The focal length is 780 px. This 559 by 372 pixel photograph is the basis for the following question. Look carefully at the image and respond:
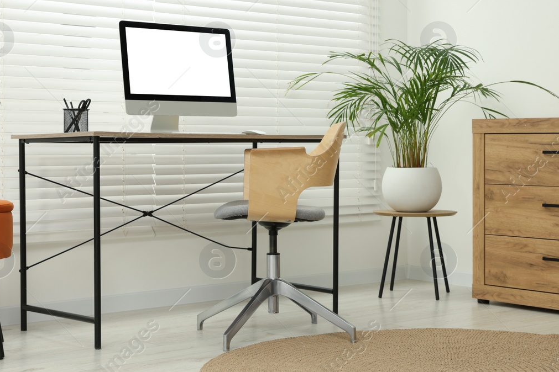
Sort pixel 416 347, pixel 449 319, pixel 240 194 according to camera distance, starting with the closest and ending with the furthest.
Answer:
pixel 416 347 < pixel 449 319 < pixel 240 194

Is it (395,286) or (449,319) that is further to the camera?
(395,286)

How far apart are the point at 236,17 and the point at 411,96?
3.28 feet

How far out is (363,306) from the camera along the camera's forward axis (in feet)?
12.6

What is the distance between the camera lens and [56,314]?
3178 millimetres

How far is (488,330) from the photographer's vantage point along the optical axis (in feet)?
10.4

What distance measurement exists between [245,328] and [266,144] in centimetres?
134

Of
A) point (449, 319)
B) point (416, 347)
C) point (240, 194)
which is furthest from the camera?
point (240, 194)

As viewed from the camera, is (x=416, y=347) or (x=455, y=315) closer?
(x=416, y=347)

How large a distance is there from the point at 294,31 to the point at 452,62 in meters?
0.90

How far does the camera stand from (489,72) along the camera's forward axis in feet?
13.9

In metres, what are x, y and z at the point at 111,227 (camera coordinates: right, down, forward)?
(-0.79, 0.20, 3.76)

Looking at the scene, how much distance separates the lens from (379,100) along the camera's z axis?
460 cm

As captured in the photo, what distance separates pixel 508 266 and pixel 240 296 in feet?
4.41

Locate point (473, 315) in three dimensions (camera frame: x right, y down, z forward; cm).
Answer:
(88, 59, 353)

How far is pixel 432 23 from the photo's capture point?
458 centimetres

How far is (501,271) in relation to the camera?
369 cm

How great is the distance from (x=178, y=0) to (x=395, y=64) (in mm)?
1181

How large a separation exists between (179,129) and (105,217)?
1.84 ft

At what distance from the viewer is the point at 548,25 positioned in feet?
13.0

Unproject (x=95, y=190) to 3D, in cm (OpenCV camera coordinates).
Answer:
(-68, 1, 297)

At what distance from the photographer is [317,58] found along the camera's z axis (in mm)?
4400

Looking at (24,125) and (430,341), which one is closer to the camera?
(430,341)
